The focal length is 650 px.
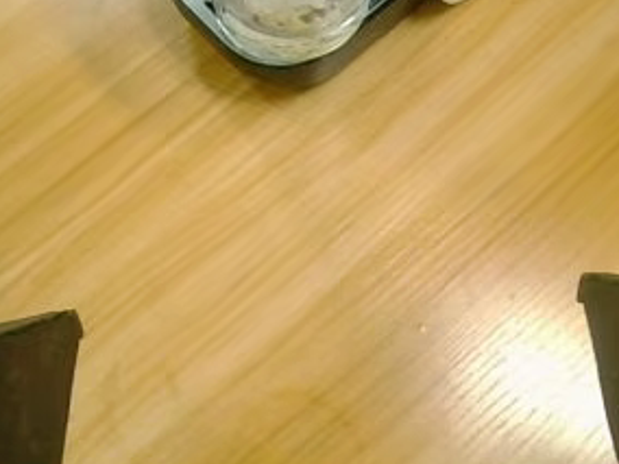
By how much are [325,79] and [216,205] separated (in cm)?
7.5

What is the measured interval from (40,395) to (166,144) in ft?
0.65

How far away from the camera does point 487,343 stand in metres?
0.27

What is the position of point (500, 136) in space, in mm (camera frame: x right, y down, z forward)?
(85, -42, 300)

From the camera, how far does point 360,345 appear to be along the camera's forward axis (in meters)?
0.26

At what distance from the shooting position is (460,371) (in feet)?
0.85

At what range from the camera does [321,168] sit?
0.953ft

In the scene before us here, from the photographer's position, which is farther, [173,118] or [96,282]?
[173,118]

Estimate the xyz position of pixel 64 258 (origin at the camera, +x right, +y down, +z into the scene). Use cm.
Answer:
(-10.1, 1.1, 27.0)

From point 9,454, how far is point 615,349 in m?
0.10

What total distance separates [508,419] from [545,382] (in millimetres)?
23

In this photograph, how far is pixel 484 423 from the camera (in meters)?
0.25

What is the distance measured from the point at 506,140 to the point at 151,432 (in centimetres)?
19.8

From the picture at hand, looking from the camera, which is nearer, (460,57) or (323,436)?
(323,436)

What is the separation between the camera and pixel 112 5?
0.32 meters

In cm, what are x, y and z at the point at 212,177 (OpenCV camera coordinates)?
(-4.1, -2.2, 28.7)

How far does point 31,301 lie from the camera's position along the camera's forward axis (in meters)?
0.26

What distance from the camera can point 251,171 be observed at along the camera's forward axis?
0.947ft

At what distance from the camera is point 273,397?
0.829ft

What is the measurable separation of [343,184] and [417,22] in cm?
8.7

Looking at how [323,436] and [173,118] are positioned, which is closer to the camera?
[323,436]
